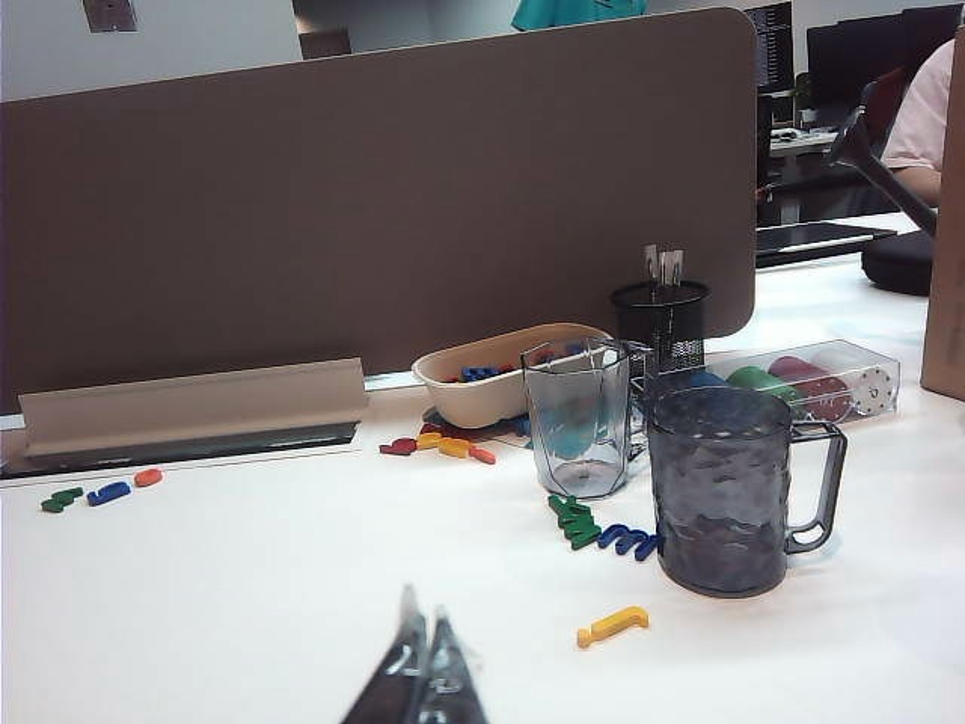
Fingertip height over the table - 20.1 centimetres
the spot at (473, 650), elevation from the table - 0.0 centimetres
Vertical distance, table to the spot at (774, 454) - 8.4 centimetres
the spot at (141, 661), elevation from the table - 0.0 centimetres
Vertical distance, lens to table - 26.6 centimetres
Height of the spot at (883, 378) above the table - 3.0 centimetres
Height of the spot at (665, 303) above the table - 9.0 centimetres
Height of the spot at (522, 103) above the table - 27.7 centimetres
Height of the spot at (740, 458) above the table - 8.6 centimetres
